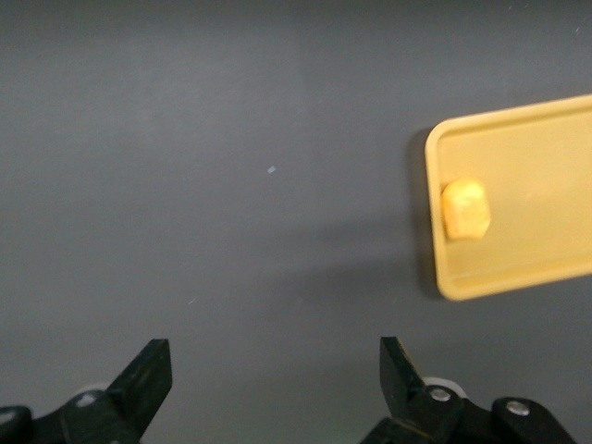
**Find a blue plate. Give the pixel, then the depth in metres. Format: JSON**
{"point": null, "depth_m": null}

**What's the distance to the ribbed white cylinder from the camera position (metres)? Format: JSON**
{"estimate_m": null}

**Along the viewing direction, how far away is the spot at 554,35 (metres)? Format: JSON**
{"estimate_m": 0.491}

**camera to the spot at 370,218 distance pls
In metres, please. Format: JSON**
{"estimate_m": 0.520}

**In this photo, does the tray lie less than 0.8 m from the point the shot was taken from? Format: JSON**
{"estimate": true}

